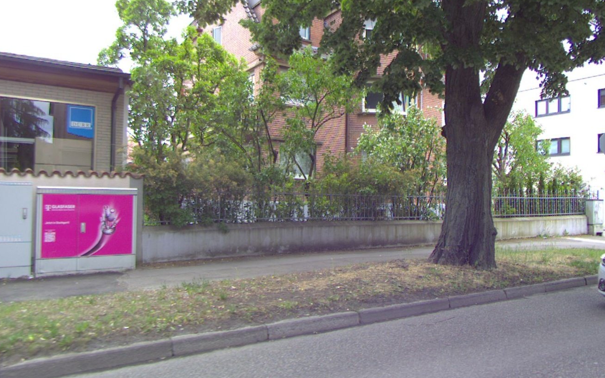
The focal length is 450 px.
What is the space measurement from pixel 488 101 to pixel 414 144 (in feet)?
18.9

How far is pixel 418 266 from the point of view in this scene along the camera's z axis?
800cm

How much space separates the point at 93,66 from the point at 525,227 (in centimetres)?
1502

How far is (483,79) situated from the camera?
32.0 feet

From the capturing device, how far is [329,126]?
19450mm

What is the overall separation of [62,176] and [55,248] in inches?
54.5

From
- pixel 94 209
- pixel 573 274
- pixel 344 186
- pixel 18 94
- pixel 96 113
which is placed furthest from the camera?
pixel 344 186

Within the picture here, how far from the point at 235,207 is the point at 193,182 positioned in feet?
4.91

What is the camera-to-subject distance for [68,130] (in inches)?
411

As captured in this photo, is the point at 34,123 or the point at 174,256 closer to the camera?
the point at 174,256

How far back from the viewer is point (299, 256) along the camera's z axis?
34.0 ft

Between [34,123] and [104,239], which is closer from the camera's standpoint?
[104,239]

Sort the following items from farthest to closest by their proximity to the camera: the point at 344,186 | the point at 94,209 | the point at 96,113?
the point at 344,186, the point at 96,113, the point at 94,209

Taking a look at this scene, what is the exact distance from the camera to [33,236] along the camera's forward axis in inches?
303

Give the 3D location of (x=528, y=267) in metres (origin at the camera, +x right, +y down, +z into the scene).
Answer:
(4.27, 1.42, 8.80)

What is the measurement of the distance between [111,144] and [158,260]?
340 cm

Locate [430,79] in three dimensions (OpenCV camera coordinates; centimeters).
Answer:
(218, -180, 783)

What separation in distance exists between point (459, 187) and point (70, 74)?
8.70 meters

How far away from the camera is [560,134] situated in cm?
3285

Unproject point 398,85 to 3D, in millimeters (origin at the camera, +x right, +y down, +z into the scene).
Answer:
(1838, -1904, 8789)

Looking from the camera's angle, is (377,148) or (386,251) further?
(377,148)

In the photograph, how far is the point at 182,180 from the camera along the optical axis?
31.9 ft

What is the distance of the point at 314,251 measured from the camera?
1104 cm
